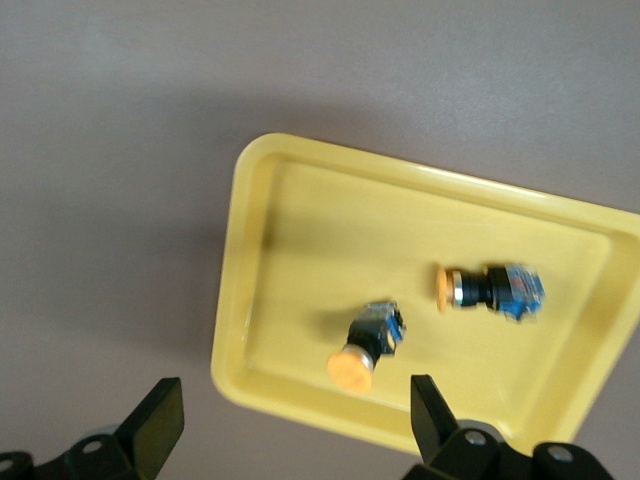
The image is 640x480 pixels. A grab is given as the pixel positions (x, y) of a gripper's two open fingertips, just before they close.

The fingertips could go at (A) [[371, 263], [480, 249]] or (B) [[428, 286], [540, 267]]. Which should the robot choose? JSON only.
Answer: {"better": "B", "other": "misses"}

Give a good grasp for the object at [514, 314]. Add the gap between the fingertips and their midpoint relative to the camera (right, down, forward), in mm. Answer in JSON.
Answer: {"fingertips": [[482, 312], [486, 253]], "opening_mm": 53, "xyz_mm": [135, 35, 321]}

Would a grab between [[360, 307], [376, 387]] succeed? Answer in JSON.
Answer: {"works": true}

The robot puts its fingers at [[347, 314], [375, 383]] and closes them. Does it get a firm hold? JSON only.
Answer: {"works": true}

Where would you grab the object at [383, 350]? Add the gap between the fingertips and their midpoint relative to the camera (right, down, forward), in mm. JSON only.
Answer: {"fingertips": [[354, 310], [379, 385]], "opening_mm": 71, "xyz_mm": [36, 85, 308]}

